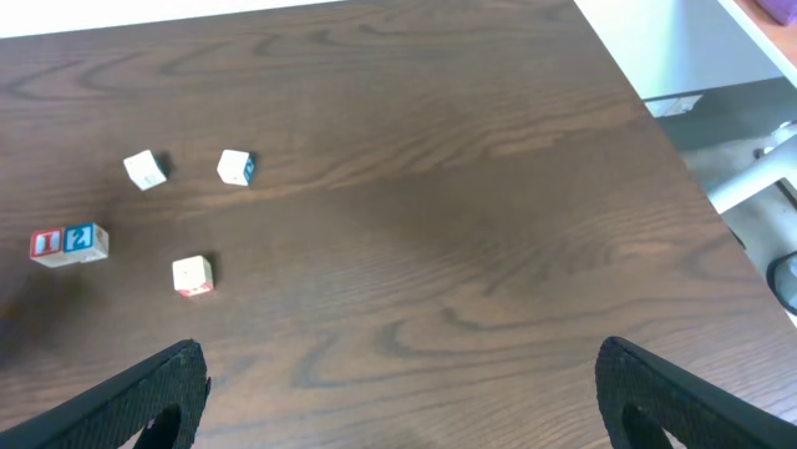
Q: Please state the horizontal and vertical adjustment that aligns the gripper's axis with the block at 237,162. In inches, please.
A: Left by 7.5 inches, down by 2.5 inches
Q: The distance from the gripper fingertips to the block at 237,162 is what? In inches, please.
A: Approximately 17.4 inches
